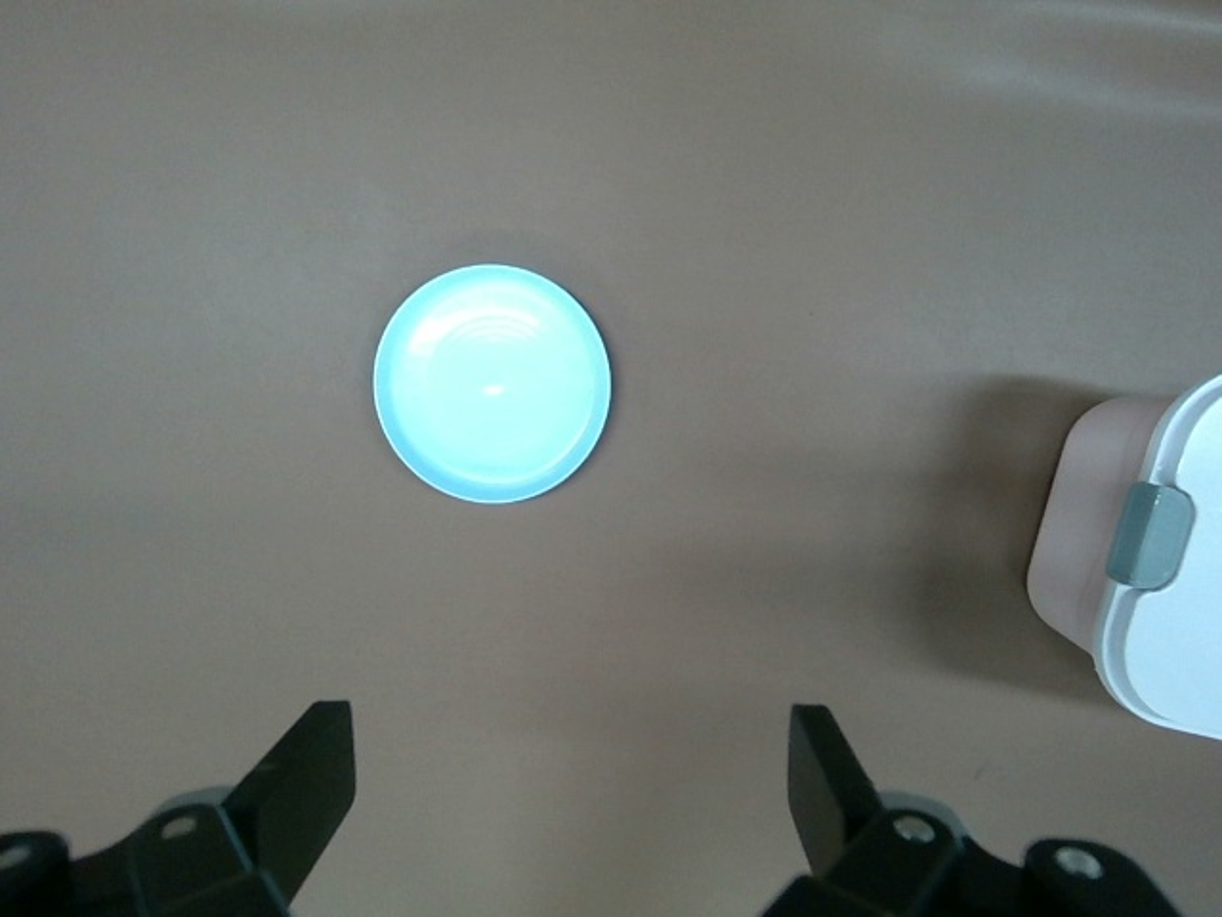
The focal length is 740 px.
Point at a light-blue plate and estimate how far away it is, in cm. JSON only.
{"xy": [489, 367], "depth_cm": 59.1}
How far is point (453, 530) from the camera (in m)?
0.611
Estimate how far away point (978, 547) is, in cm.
61.4
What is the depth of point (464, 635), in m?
0.622
